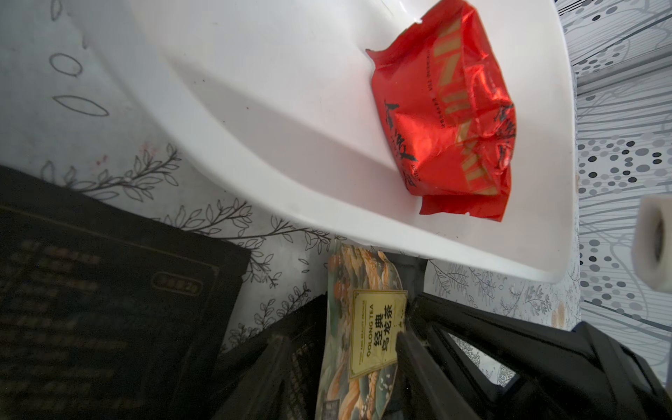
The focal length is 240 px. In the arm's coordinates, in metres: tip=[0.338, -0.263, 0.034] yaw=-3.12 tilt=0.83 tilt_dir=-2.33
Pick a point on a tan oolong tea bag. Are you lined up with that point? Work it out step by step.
Tan oolong tea bag: pixel (363, 328)
Spot straight below the gripper: (325, 336)
Gap right in the image ≈ 0.021 m
Gap up in the image ≈ -0.001 m
Image right, in the arm's axes = (cos(yaw), sin(yaw)) = (cos(-3.12), sin(-3.12)) = (-1.000, -0.022)
Image up, in the arm's axes = (-sin(yaw), cos(yaw)) = (0.022, -1.000)
Move = gap right * image right + gap up * image up = 0.021 * (-1.000, -0.022) + (-0.001) * (0.022, -1.000) = (-0.021, 0.001) m
New position = tip + move = (0.338, -0.263) + (-0.021, 0.001) = (0.317, -0.262) m
Length of the move = sqrt((-0.021)^2 + 0.001^2) = 0.021 m
Lined up (within 0.02 m)? 0.021 >= 0.02, so no
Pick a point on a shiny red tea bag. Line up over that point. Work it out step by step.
Shiny red tea bag: pixel (447, 119)
Spot straight below the gripper: (325, 336)
Gap right in the image ≈ 0.044 m
Gap up in the image ≈ 0.091 m
Image right, in the arm's axes = (cos(yaw), sin(yaw)) = (cos(-3.12), sin(-3.12)) = (-1.000, -0.022)
Image up, in the arm's axes = (-sin(yaw), cos(yaw)) = (0.022, -1.000)
Move = gap right * image right + gap up * image up = 0.044 * (-1.000, -0.022) + 0.091 * (0.022, -1.000) = (-0.042, -0.092) m
New position = tip + move = (0.338, -0.263) + (-0.042, -0.092) = (0.296, -0.355) m
Length of the move = sqrt((-0.042)^2 + (-0.092)^2) = 0.101 m
Already lined up (within 0.02 m)? 0.101 >= 0.02, so no
